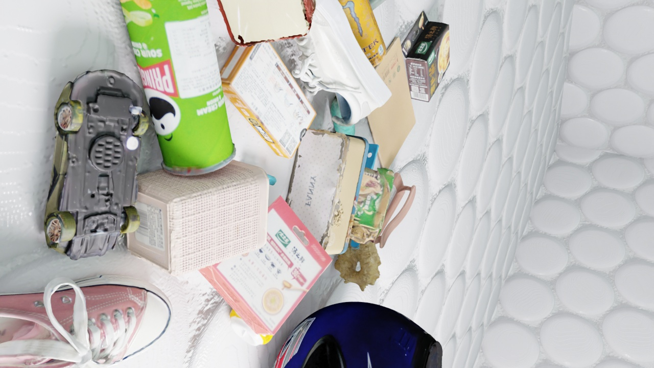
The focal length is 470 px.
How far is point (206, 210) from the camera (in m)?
0.414
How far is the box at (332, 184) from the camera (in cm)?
64.9
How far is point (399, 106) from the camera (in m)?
0.855
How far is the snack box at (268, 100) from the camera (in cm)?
55.9
